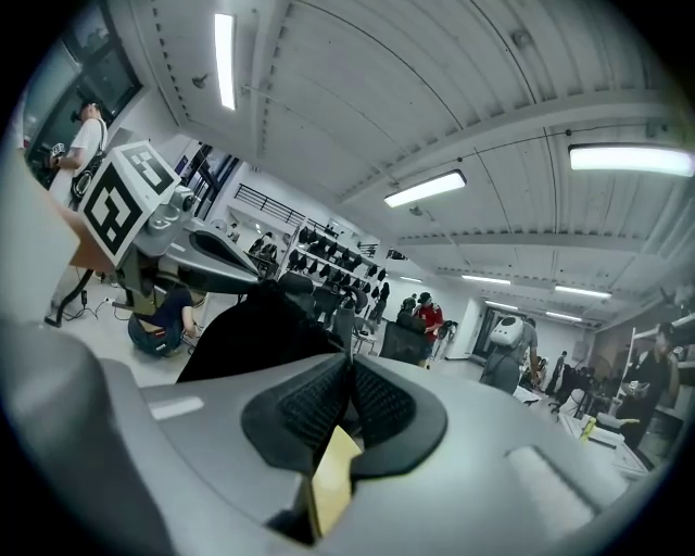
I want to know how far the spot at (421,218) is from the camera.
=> The distance from the camera to the spot at (421,218) is 291 cm.
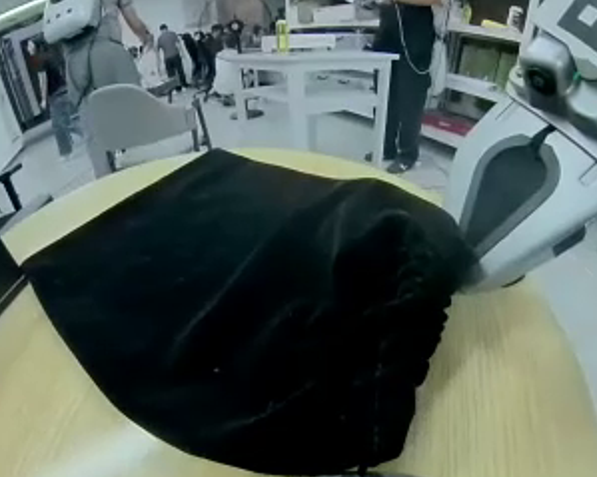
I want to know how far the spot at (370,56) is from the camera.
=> The distance from the camera to the spot at (370,56) is 137 cm.
